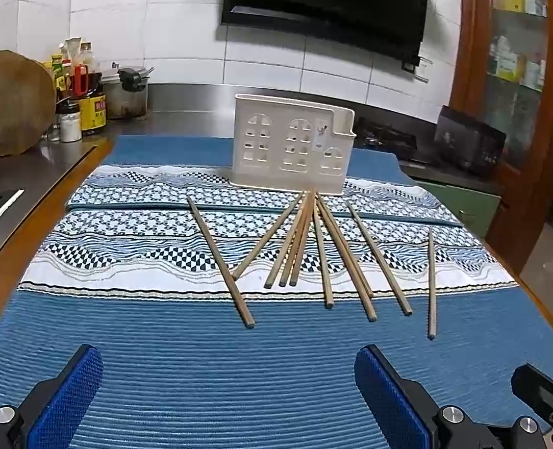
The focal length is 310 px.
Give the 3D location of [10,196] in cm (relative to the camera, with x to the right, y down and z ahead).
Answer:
(-46.9, -6.6, 41.6)

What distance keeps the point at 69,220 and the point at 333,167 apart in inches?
15.77

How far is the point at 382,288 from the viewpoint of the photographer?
331mm

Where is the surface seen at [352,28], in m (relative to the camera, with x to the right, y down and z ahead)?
(0.349, -0.832, 1.129)

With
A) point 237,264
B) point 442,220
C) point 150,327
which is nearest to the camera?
point 150,327

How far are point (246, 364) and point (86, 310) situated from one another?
0.489 ft

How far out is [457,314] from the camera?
313mm

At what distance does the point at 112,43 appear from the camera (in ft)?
3.25

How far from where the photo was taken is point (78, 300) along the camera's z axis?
0.24 metres

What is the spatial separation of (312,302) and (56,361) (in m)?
0.23

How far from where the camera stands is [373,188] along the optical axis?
1.944 feet

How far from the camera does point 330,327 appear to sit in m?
0.27

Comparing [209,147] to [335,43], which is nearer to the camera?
[209,147]

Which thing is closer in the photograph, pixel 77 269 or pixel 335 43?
pixel 77 269

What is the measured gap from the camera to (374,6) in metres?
1.07

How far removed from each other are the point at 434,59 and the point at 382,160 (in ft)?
3.47

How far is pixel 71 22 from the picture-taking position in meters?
0.89

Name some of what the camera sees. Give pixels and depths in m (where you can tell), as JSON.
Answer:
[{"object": "wooden cabinet", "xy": [521, 82]}, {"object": "white utensil holder", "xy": [292, 151], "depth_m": 0.478}, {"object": "blue mat", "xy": [215, 389], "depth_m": 0.197}, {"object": "round wooden board", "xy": [1, 103], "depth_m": 0.533}]
